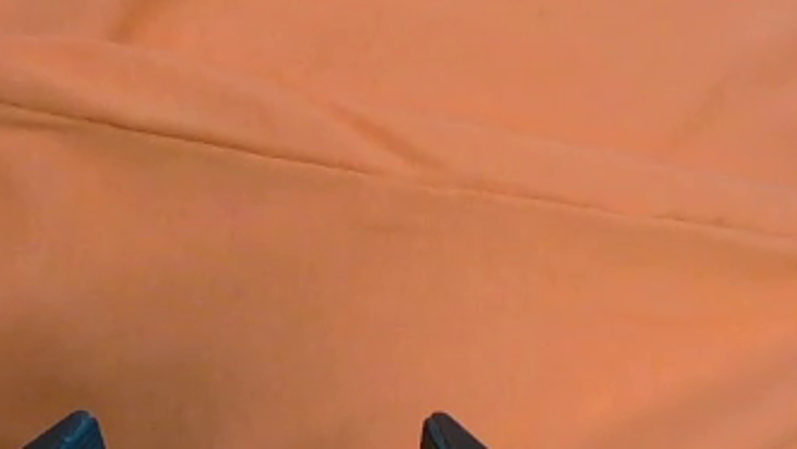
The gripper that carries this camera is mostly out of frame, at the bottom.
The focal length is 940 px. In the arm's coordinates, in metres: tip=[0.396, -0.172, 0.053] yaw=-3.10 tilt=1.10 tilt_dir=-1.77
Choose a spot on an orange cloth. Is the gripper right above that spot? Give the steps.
Orange cloth: at (250, 94)
Spot straight below the gripper: (190, 442)
Gap right in the image ≈ 0.010 m
Gap up in the image ≈ 0.071 m
Image right, in the arm's axes = (cos(yaw), sin(yaw)) = (cos(-3.10), sin(-3.10)) = (-0.999, -0.042)
Image up, in the arm's axes = (-sin(yaw), cos(yaw)) = (0.042, -0.999)
Move = gap right × image right + gap up × image up = 0.010 × (-0.999, -0.042) + 0.071 × (0.042, -0.999) = (-0.007, -0.071) m
Goal = tip + move = (0.396, -0.172) + (-0.007, -0.071) = (0.389, -0.243) m
Length of the move = √((-0.007)² + (-0.071)²) = 0.071 m
Lined up (within 0.02 m)? 0.071 ≥ 0.02, so no
